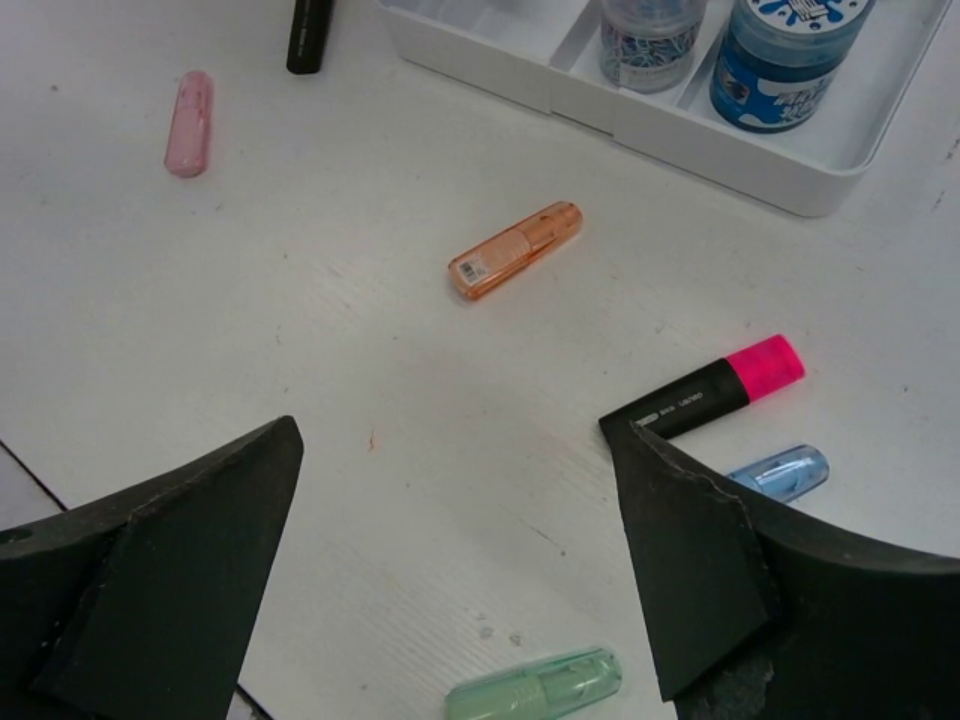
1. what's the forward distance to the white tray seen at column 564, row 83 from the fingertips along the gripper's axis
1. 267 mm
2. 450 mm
1. 267 mm
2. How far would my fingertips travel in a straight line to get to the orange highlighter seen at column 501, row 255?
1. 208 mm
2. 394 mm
1. 208 mm
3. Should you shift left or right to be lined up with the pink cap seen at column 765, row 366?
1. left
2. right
2. right
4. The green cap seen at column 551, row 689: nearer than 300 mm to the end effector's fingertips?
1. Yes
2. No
1. Yes
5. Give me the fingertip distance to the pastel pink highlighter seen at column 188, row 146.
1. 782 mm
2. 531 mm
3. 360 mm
3. 360 mm
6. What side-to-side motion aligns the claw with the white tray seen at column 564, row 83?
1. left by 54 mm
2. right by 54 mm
2. right by 54 mm
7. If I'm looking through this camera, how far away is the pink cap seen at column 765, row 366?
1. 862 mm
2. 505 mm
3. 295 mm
3. 295 mm
